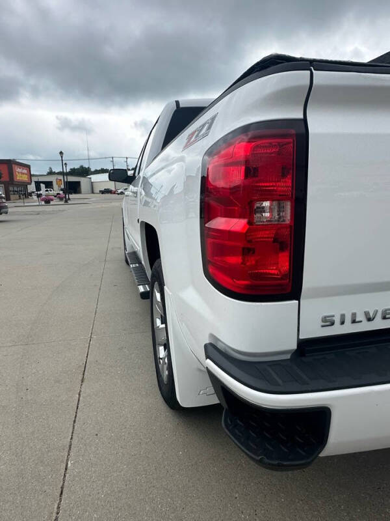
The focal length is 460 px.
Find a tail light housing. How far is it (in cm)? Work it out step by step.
Position in the image: (250, 211)
Endpoints: (245, 295), (255, 129)
Span in the image = √((255 - 245)² + (295 - 129)²) = 166 px
Physical span ≈ 49.4 cm
Distance from the camera = focal length · physical span / span in the image = 460 · 49.4 / 166 = 136.9 cm
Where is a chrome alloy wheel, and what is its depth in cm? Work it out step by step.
Position in the image: (160, 333)
Endpoints: (155, 282), (164, 382)
Span in the image = √((164 - 155)² + (382 - 282)²) = 100 px
Physical span ≈ 51.3 cm
Distance from the camera = focal length · physical span / span in the image = 460 · 51.3 / 100 = 236.0 cm
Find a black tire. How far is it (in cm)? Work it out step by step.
Position in the image: (169, 378)
Endpoints: (155, 262), (171, 408)
Span in the image = √((171 - 155)² + (408 - 262)²) = 147 px
Physical span ≈ 68.9 cm
Distance from the camera = focal length · physical span / span in the image = 460 · 68.9 / 147 = 215.6 cm
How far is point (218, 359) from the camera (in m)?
1.417
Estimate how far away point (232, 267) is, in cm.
138.7
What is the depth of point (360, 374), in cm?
131.4
